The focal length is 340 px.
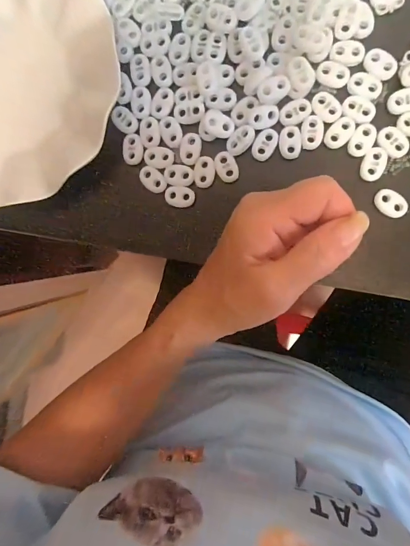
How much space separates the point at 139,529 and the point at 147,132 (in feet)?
0.855

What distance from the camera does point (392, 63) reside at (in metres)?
0.225

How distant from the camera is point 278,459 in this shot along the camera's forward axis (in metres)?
0.279

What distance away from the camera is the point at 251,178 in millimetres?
246

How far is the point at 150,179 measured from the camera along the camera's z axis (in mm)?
253

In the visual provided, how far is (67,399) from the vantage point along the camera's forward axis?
0.891 ft

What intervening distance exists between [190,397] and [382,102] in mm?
273

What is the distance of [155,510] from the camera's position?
20.9 centimetres

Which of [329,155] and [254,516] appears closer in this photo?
[254,516]

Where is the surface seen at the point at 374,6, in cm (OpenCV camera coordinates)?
(11.3, -17.8, 22.5)

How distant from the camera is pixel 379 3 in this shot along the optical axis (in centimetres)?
22.4

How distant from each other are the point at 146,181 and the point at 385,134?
6.70 inches

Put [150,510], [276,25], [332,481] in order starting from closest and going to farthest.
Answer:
[150,510]
[276,25]
[332,481]

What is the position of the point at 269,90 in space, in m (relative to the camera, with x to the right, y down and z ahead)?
(0.044, -0.124, 0.229)

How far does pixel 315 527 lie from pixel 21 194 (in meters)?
0.304

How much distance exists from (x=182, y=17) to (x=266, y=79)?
0.252 ft

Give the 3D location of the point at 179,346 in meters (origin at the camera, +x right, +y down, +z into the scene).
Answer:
(-0.016, 0.048, 0.220)

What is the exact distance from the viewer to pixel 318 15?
22.3cm

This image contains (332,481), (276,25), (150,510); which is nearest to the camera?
(150,510)

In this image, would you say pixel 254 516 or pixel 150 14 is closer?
pixel 254 516

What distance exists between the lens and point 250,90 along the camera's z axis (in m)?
0.235

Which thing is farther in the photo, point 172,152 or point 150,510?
point 172,152

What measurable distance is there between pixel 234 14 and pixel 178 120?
0.257 feet
